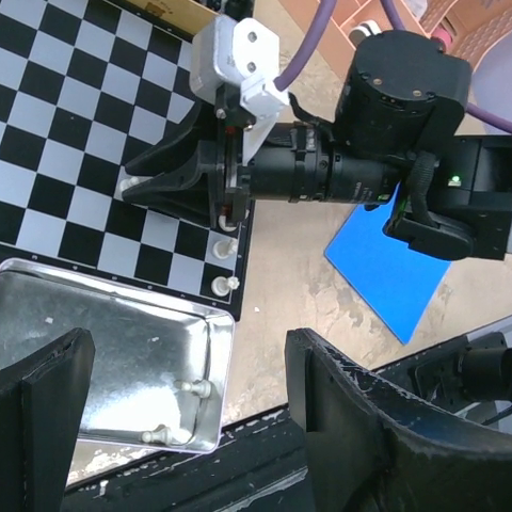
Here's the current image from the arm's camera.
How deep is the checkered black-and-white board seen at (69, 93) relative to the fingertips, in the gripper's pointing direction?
29.0 centimetres
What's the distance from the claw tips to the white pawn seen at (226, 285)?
27.8 centimetres
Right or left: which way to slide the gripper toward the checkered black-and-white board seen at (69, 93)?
left
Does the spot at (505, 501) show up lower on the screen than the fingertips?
yes
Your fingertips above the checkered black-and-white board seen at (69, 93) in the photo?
no
